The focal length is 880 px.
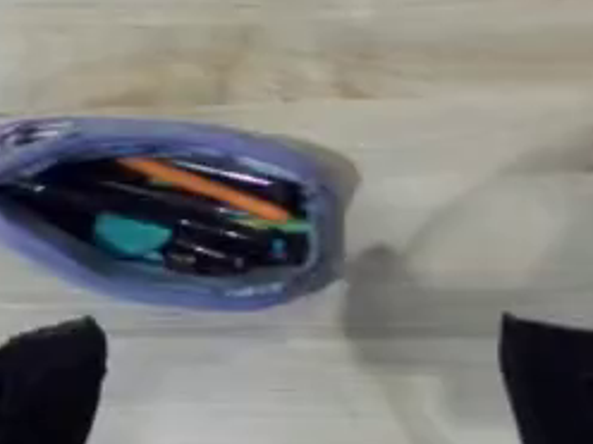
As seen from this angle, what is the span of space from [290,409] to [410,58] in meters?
0.213

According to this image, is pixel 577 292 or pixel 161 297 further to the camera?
pixel 577 292

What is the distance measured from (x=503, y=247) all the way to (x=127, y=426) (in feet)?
0.798

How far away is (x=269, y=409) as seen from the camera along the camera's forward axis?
505 mm

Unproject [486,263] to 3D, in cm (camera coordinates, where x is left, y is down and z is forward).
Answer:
(-10.7, 2.4, 49.0)

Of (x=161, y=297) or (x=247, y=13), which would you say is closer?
(x=161, y=297)

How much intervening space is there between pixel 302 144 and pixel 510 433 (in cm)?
20.2

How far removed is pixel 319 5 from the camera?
1.672ft

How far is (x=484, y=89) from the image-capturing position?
0.494 metres

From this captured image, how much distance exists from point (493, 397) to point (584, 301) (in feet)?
0.240

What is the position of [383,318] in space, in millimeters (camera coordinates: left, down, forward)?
(-50, 56, 497)

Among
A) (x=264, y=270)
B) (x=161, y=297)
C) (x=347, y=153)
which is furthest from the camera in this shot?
(x=347, y=153)

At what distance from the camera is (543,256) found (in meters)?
0.486

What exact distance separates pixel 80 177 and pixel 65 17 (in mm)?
122

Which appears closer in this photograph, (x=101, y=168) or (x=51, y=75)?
(x=101, y=168)

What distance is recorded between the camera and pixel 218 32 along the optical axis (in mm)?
518

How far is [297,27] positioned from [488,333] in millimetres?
206

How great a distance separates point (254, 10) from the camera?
51.5 centimetres

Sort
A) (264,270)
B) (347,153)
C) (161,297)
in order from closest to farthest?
(161,297), (264,270), (347,153)

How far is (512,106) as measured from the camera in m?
0.492

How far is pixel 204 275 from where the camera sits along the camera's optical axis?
47.4 cm

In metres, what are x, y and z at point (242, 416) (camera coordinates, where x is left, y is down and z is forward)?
(0.032, 0.114, 0.507)

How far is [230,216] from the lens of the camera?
18.69 inches
